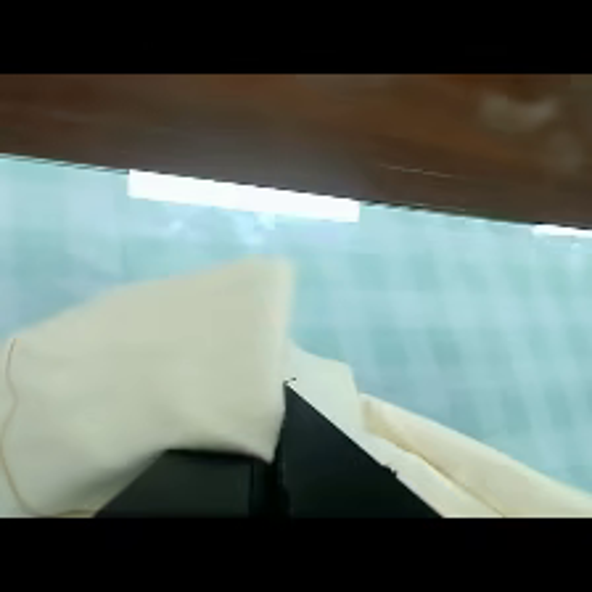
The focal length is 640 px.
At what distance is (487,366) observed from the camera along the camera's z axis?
67.2 cm

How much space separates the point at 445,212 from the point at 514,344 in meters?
0.171

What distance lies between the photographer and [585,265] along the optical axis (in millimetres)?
855

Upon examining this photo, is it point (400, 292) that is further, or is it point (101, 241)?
point (400, 292)

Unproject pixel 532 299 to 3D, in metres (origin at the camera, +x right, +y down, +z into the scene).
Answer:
(0.307, -0.008, 0.761)

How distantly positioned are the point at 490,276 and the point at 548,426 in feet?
0.587

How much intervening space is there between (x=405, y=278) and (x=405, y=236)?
0.177ft

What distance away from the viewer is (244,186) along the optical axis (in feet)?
1.953

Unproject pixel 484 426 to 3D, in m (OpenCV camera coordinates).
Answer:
(0.209, 0.121, 0.634)

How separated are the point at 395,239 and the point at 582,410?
298 millimetres

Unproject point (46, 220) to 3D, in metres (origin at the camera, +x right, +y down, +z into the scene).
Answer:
(-0.172, -0.064, 0.476)

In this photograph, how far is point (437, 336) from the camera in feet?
2.133

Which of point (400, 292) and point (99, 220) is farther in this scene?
point (400, 292)

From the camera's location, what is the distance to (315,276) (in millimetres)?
594

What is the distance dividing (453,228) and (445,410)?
0.759 feet

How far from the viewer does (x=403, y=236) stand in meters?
0.683

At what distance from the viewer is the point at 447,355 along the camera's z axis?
0.647 metres

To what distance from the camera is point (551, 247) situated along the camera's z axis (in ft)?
2.721

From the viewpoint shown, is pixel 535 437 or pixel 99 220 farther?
pixel 535 437

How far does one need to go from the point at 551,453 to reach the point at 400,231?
0.930 ft

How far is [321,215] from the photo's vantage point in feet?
2.069
